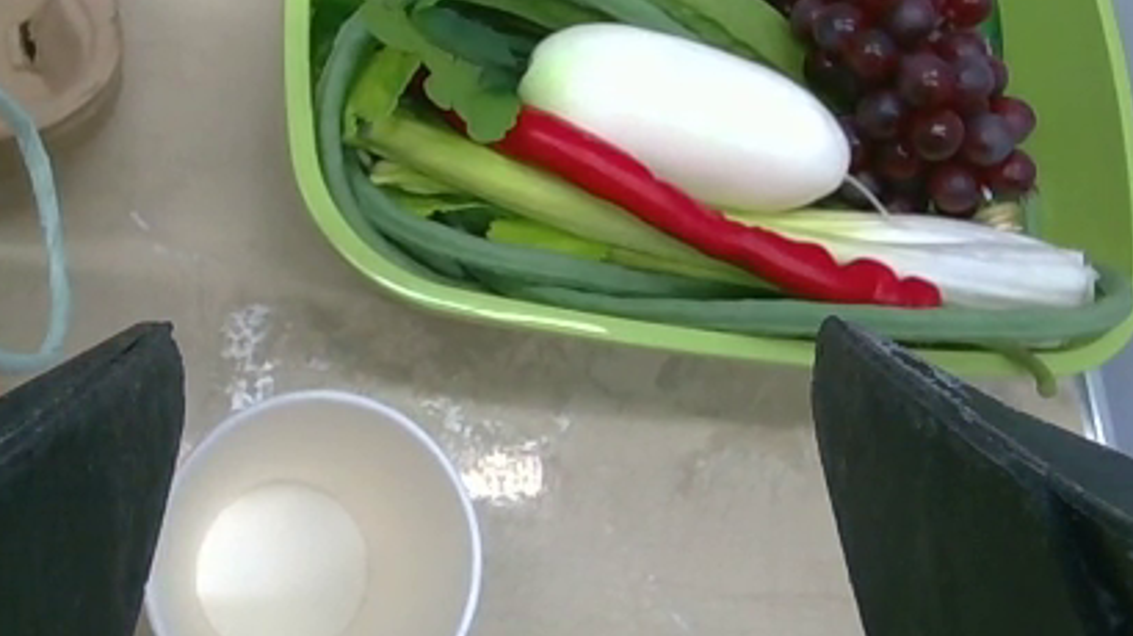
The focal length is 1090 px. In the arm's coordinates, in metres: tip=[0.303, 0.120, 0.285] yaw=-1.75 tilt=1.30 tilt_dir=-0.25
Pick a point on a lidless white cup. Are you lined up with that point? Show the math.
Lidless white cup: pixel (321, 557)
Where the gripper would land, going straight down: (317, 559)
Gap right in the picture ≈ 0.002 m
Gap up in the picture ≈ 0.000 m
Picture right, in the arm's axes = (cos(yaw), sin(yaw)) = (cos(-1.75), sin(-1.75)) = (-0.178, -0.984)
Picture up, in the arm's axes = (-sin(yaw), cos(yaw)) = (0.984, -0.178)
Move = gap right · picture right + gap up · picture up = 0.002 · (-0.178, -0.984) + 0.000 · (0.984, -0.178) = (0.000, -0.002) m
New position = tip + move = (0.303, 0.120) + (0.000, -0.002) = (0.303, 0.118) m
Length of the move = √(0.000² + (-0.002)²) = 0.002 m
Lined up (within 0.02 m)? 0.002 < 0.02, so yes
